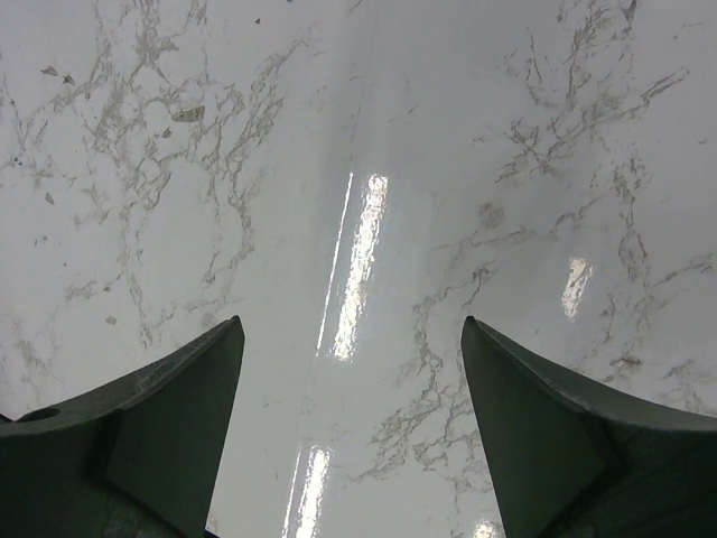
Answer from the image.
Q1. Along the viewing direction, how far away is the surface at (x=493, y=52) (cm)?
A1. ~20.7 cm

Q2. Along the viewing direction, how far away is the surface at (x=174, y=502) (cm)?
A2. ~9.4 cm

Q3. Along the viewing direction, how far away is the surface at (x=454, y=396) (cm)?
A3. ~24.3 cm

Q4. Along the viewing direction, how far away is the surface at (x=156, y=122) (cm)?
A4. ~28.4 cm

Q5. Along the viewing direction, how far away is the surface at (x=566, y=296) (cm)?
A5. ~21.4 cm

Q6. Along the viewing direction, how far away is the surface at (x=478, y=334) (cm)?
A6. ~13.0 cm

